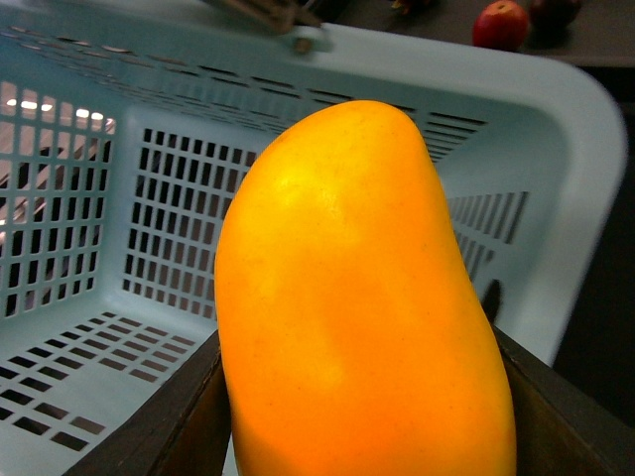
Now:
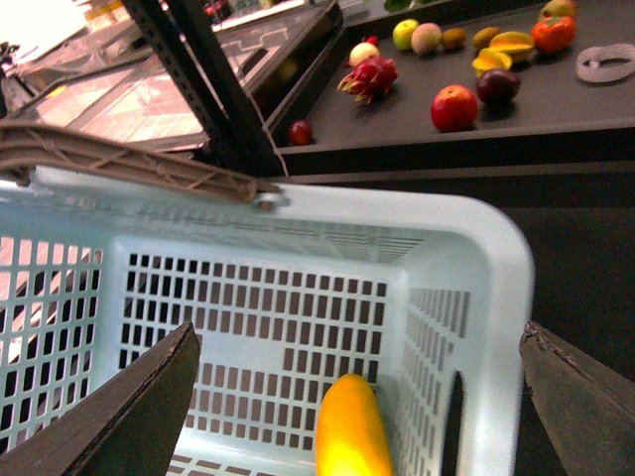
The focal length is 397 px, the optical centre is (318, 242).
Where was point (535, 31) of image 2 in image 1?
out of view
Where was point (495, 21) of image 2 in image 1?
out of view
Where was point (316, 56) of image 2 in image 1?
out of view
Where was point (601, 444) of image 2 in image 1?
on the gripper
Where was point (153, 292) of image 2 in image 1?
[153, 175]
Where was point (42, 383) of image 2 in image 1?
[33, 251]
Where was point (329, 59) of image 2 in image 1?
out of view
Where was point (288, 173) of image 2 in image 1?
hidden
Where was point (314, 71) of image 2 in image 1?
out of view
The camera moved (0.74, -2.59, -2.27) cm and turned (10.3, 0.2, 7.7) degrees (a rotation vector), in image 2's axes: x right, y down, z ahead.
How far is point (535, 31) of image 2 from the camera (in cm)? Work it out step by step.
In image 1: out of view, so can't triangulate
Depth ≈ 89.7 cm
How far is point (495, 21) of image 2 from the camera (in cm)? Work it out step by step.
In image 1: out of view, so can't triangulate
Depth ≈ 108.6 cm
